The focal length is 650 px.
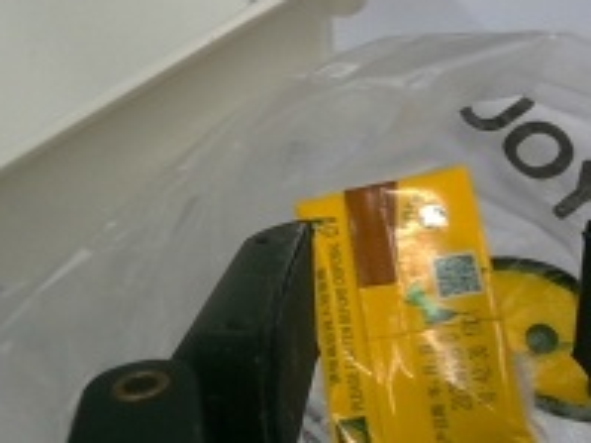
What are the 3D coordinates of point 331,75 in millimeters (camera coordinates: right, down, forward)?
(12, -44, 198)

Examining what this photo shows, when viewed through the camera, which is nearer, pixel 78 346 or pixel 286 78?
pixel 78 346

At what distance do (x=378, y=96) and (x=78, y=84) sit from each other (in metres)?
0.173

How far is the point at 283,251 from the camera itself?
96 millimetres

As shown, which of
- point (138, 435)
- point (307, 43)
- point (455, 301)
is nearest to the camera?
point (138, 435)

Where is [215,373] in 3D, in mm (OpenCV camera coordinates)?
(-9, 17, 75)

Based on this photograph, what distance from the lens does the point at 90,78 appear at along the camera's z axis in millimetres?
311

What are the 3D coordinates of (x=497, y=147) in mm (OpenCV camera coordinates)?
(81, -30, 250)

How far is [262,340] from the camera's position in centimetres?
7.5

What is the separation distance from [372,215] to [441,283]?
2.2 centimetres

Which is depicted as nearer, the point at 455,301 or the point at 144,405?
the point at 144,405

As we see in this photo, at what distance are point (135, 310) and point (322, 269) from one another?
111 mm

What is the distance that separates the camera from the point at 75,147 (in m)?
0.213

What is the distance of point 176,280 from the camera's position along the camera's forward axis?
24.0cm

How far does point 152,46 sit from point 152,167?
3.58 inches

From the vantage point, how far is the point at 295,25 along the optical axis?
22.5 cm

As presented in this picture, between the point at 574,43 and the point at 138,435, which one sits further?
the point at 574,43

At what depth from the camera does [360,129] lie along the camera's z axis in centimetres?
19.8

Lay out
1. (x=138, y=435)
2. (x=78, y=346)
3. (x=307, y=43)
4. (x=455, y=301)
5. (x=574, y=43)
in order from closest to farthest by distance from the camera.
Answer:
1. (x=138, y=435)
2. (x=455, y=301)
3. (x=574, y=43)
4. (x=78, y=346)
5. (x=307, y=43)

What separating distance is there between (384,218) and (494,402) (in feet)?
0.151

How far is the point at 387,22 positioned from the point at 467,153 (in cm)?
8.2

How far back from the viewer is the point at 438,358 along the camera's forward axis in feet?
0.412

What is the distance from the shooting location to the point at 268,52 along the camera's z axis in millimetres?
229
